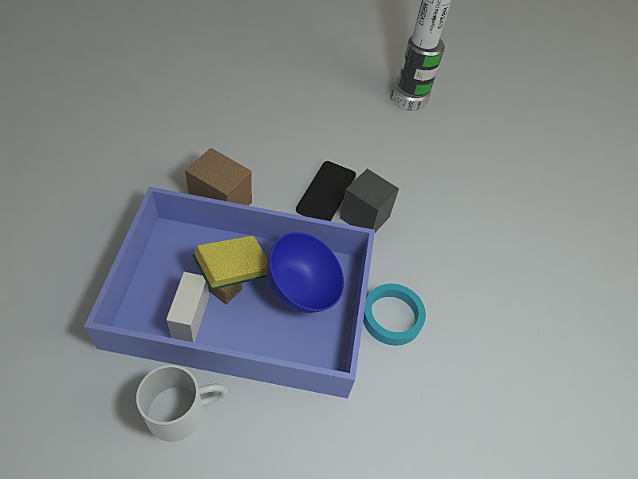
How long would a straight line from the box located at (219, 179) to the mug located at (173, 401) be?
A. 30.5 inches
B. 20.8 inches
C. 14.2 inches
C
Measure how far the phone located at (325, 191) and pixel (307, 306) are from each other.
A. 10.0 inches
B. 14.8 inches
A
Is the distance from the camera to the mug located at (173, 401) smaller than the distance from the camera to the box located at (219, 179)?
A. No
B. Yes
B
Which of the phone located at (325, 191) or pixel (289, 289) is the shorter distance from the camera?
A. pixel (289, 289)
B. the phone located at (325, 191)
A
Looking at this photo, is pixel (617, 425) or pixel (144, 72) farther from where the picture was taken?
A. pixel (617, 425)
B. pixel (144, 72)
B
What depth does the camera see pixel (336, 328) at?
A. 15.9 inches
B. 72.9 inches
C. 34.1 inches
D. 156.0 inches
C
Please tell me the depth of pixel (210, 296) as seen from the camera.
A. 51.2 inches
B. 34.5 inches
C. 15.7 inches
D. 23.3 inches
B
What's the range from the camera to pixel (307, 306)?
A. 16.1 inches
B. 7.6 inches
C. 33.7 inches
C
